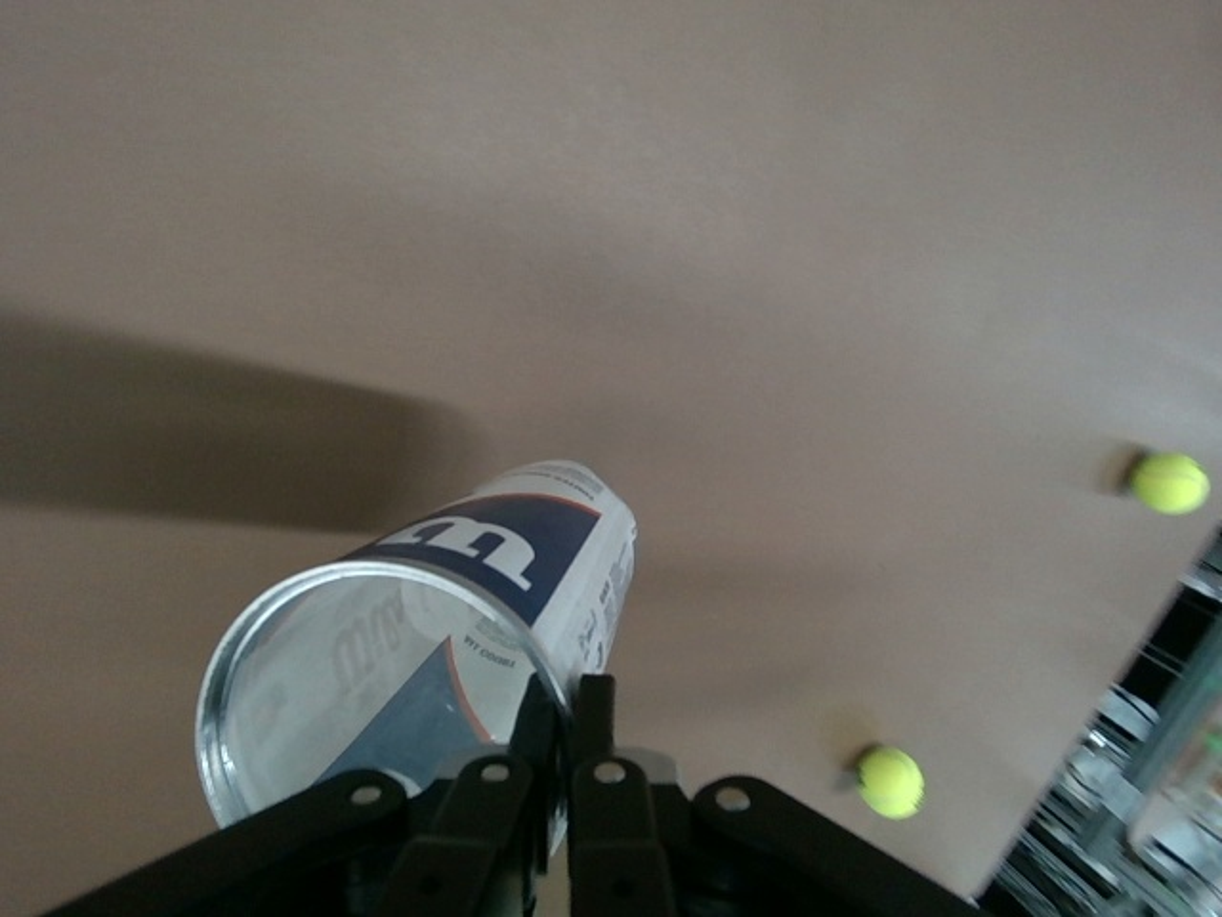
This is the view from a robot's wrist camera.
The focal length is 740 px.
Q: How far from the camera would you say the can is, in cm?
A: 19.5
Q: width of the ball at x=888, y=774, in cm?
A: 6.5
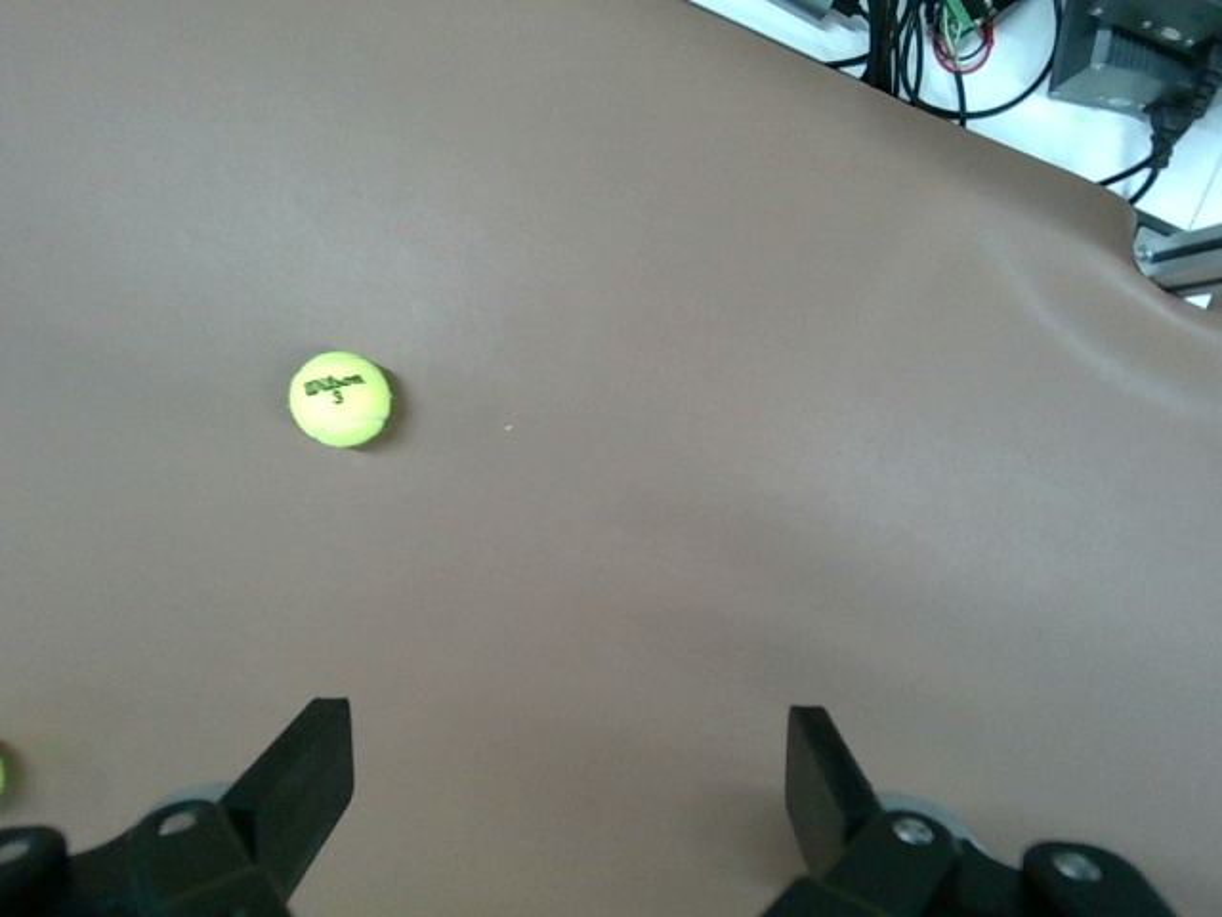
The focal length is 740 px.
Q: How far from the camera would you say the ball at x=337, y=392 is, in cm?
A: 51.4
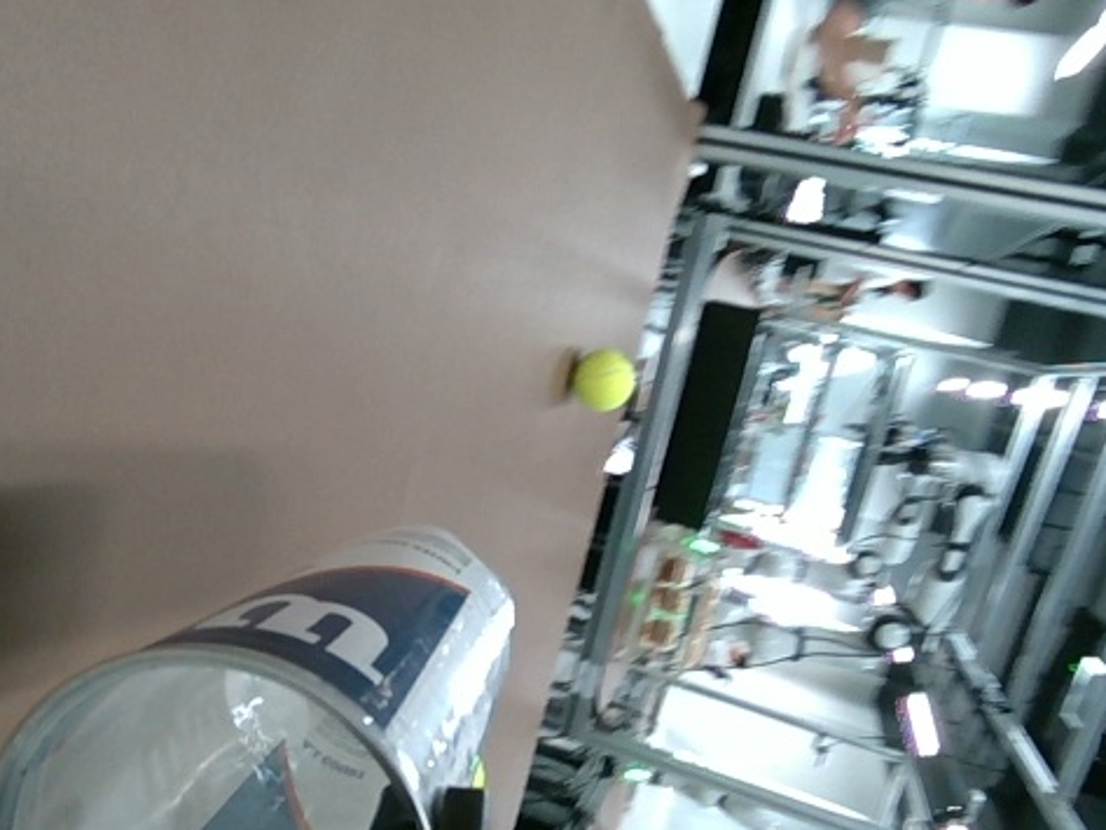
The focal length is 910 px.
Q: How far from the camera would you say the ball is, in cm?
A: 98.7
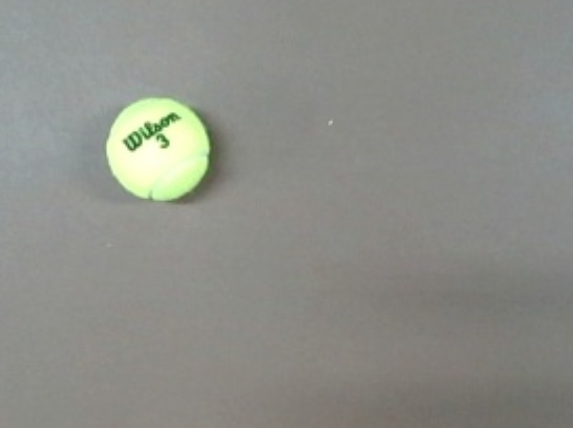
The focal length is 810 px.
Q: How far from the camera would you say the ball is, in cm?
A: 52.6
